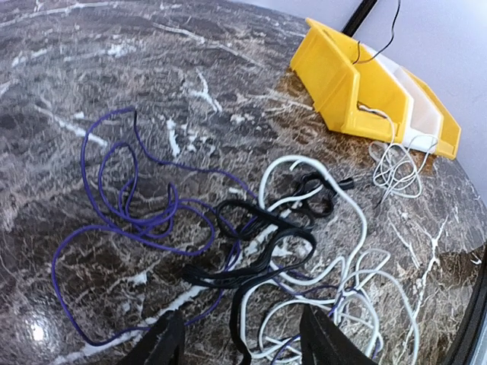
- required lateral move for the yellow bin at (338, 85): right
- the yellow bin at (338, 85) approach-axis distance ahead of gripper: 226 millimetres
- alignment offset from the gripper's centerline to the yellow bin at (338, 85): right 111 millimetres, up 80 millimetres
